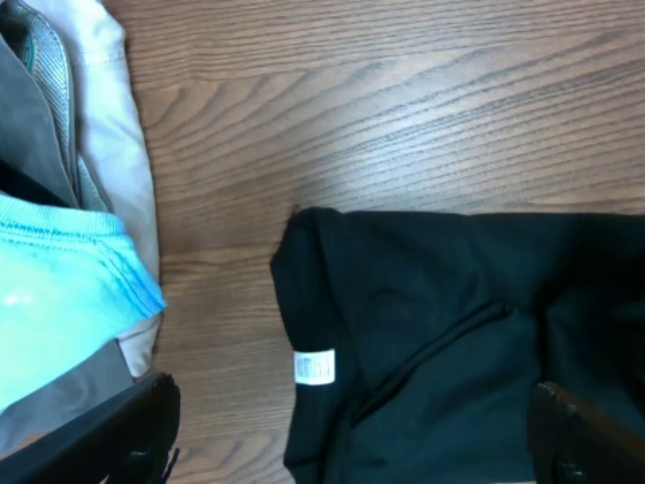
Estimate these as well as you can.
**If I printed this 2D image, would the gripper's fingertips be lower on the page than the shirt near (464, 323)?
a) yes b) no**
a

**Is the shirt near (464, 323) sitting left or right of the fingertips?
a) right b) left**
a

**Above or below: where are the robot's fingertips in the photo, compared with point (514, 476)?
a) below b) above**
b

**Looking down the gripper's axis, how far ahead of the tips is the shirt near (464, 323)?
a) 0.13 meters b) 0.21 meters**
b

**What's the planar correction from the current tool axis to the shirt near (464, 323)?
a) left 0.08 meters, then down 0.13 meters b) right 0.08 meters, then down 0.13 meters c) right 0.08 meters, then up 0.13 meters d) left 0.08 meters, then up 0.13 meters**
b

